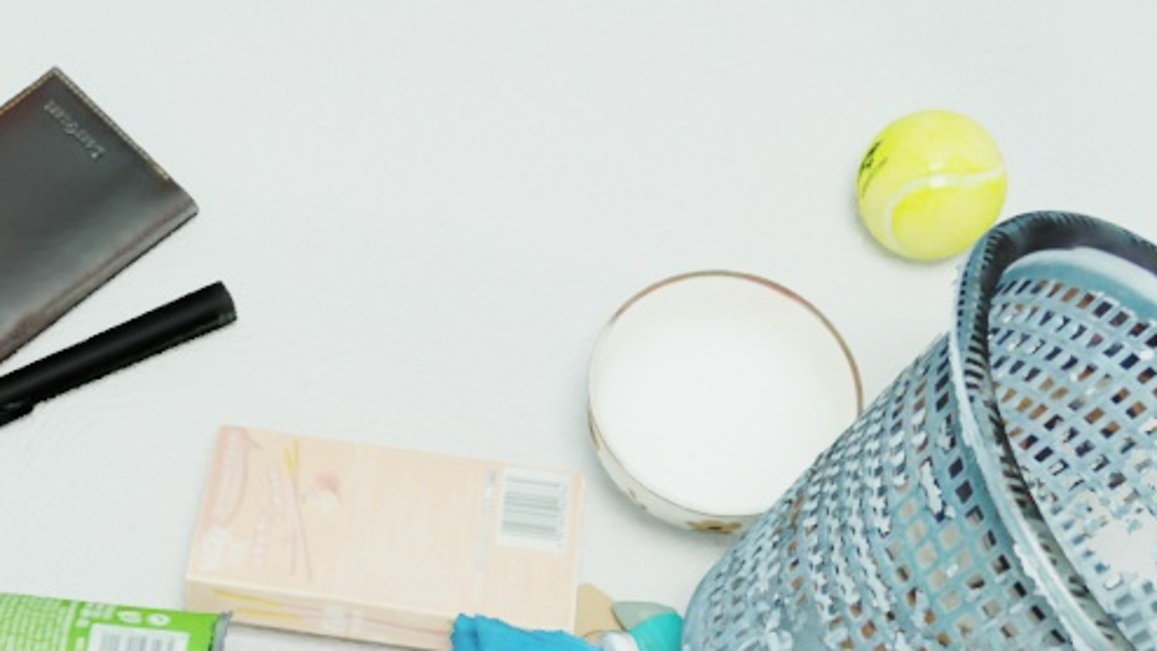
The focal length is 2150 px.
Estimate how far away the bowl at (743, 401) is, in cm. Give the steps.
Edge pixels: (586, 401), (864, 401)
Actual size ≈ 11.6 cm
Apparent size = 864 - 586 = 278 px
Depth = focal length · actual size / apparent size = 2150 · 11.6 / 278 = 89.7 cm
